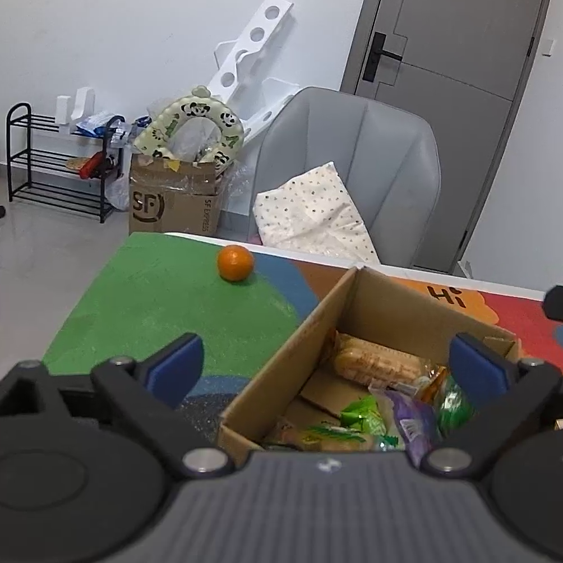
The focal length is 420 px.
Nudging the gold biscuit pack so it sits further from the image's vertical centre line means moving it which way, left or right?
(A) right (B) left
A
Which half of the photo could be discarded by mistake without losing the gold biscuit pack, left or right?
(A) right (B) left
B
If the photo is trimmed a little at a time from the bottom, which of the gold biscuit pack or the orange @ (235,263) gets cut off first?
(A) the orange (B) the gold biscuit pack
B
